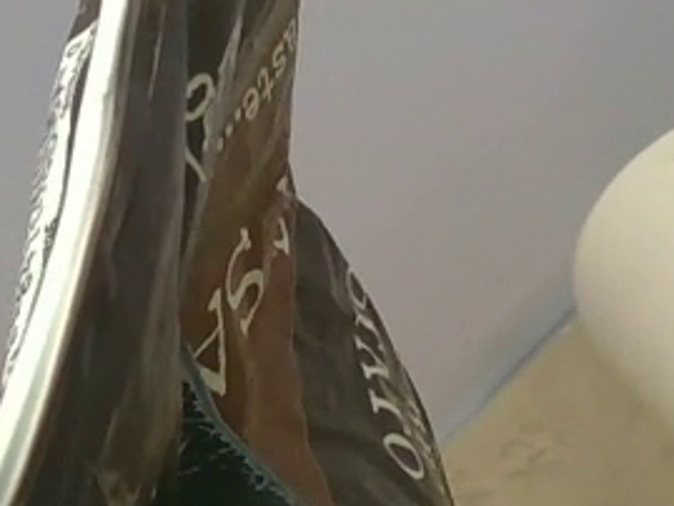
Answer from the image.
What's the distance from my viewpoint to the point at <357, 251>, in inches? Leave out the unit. 29.9
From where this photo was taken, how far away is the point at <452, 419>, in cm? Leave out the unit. 89.4
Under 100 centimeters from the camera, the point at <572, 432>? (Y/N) Y
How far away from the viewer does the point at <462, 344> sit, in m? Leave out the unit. 0.871
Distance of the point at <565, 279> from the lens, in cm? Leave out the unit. 92.5
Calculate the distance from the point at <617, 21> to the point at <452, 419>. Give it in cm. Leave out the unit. 37.1
